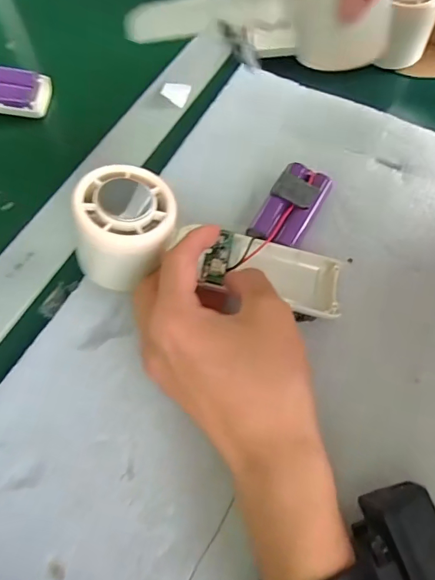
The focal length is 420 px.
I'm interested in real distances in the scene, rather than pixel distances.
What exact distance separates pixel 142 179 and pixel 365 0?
15.4cm

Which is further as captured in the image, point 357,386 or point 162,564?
point 357,386

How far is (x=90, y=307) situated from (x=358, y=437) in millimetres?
176

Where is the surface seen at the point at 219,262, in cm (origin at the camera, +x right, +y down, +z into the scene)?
(0.1, -1.6, 25.0)

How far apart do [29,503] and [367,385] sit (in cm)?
19.5

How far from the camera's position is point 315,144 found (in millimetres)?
333

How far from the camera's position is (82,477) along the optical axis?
0.219m

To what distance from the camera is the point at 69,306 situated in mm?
265

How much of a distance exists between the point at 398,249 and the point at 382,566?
0.644ft

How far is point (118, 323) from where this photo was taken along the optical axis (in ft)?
0.861

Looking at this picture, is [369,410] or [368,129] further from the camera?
[368,129]

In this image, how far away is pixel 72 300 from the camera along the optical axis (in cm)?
26.7

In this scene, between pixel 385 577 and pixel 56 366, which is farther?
pixel 56 366

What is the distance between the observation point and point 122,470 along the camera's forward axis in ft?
0.732

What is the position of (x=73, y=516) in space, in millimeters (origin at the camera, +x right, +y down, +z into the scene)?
(-73, 115, 211)

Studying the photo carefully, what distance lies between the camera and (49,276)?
0.937 ft

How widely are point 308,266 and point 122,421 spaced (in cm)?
14.9

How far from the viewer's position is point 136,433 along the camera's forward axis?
23.2 cm

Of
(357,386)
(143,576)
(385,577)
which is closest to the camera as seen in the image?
(385,577)

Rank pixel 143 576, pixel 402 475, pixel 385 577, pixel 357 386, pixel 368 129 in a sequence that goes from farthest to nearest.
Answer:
pixel 368 129, pixel 357 386, pixel 402 475, pixel 143 576, pixel 385 577

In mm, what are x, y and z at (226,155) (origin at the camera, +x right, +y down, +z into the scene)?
(7, -104, 330)

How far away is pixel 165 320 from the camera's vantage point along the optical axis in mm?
195

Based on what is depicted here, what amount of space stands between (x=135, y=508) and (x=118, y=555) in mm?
22
